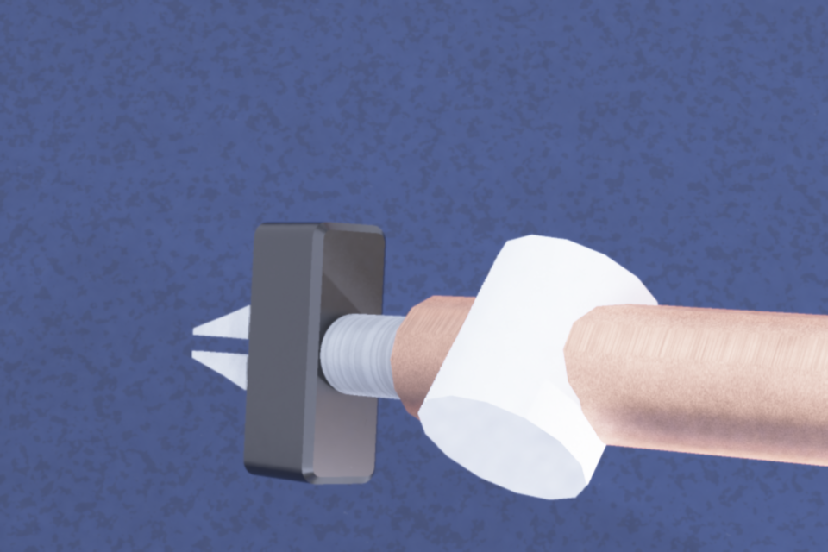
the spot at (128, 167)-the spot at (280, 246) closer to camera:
the spot at (280, 246)
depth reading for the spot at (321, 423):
1.130 m
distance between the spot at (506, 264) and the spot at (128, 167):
1.584 m
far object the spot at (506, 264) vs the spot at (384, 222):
the spot at (384, 222)
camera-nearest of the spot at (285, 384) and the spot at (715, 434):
the spot at (715, 434)
